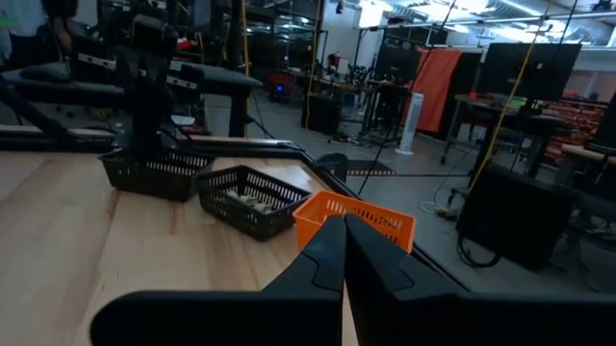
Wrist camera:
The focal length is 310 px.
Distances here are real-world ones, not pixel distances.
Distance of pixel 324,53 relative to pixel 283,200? Best guess: 537 cm.
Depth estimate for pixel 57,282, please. It's about 31 cm away.
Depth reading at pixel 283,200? It's roughly 52 cm from the lens.
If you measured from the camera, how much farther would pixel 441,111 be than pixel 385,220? 418 cm farther.
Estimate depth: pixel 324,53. Around 542 cm.
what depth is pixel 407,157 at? 457 cm, roughly.
